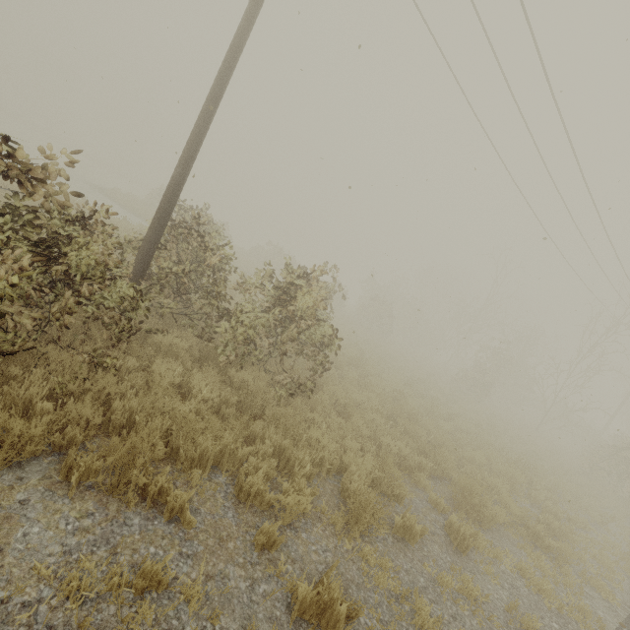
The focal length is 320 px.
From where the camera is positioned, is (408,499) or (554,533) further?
(554,533)

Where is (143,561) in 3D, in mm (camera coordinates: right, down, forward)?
(-1459, 2095, 2676)

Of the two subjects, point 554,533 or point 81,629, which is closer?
point 81,629

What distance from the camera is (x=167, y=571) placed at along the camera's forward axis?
8.96 ft

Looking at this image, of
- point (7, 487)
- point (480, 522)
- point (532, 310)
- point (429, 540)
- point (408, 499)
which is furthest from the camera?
point (532, 310)

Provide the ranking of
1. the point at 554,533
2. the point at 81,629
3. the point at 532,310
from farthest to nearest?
the point at 532,310
the point at 554,533
the point at 81,629

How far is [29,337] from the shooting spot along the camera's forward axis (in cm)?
434

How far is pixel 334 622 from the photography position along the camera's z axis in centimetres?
287

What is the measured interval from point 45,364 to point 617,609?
10.7 m

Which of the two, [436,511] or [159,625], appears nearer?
[159,625]

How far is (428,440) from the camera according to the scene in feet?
32.9

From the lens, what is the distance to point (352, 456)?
5.68m

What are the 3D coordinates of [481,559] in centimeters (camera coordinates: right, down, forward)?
(276, 404, 521)

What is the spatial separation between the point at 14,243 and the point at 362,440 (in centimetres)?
657

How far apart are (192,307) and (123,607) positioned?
6838 mm

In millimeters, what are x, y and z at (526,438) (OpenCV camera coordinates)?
(12244, 7164, 18266)

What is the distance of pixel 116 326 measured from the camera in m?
4.82

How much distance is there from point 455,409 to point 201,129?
597 inches

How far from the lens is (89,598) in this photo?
7.55 feet

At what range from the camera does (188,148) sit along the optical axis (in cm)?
608
